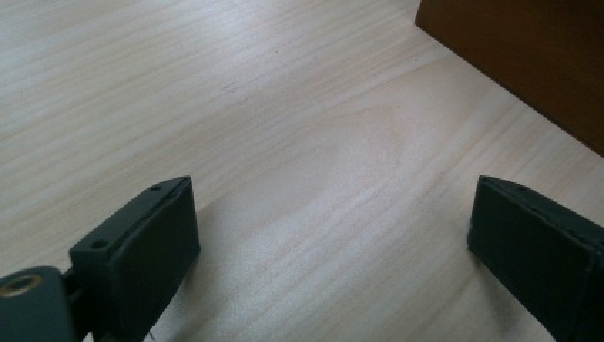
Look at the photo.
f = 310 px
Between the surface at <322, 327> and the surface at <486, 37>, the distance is 141 mm.
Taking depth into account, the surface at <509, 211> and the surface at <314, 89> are 92 mm apart.
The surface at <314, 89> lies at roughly 142 mm from the camera.
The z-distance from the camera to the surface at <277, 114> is 135 mm.
